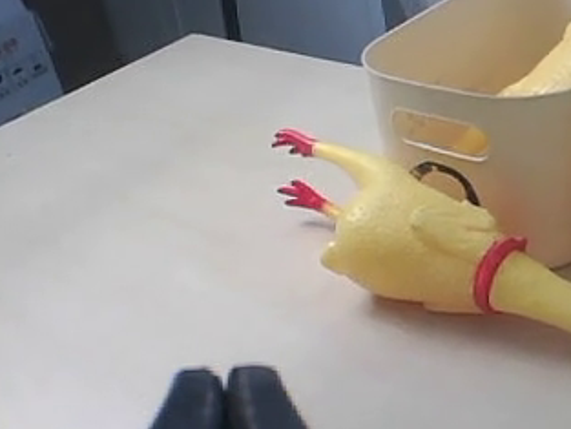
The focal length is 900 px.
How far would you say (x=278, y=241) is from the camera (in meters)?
0.737

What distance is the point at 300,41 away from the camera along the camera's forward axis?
65.83 inches

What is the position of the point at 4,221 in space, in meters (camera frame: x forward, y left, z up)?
(0.851, 0.271, -0.007)

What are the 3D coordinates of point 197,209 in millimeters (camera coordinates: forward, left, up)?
(807, 79, 5)

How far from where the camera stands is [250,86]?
1.029 metres

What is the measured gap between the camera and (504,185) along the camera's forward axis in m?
0.602

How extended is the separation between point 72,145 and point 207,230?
28.3 centimetres

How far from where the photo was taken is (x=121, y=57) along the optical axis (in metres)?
2.222

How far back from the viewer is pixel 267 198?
0.801 meters

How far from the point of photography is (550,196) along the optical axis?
600 millimetres

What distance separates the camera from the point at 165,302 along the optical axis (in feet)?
2.267

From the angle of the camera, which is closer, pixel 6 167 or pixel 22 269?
pixel 22 269

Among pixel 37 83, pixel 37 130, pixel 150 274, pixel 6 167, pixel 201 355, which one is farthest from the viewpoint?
pixel 37 83

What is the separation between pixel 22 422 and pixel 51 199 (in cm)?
31.7

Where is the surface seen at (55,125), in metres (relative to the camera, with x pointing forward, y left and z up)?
(1.040, 0.270, 0.105)

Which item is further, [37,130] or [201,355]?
[37,130]

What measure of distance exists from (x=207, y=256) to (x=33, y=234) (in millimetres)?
189

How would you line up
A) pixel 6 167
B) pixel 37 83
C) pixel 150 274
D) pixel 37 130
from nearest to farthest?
1. pixel 150 274
2. pixel 6 167
3. pixel 37 130
4. pixel 37 83

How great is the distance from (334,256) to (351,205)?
0.037 m

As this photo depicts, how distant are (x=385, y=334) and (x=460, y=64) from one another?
0.833ft

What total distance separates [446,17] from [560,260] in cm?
21.6

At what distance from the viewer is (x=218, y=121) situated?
966 millimetres

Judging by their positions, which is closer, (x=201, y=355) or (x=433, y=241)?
(x=433, y=241)
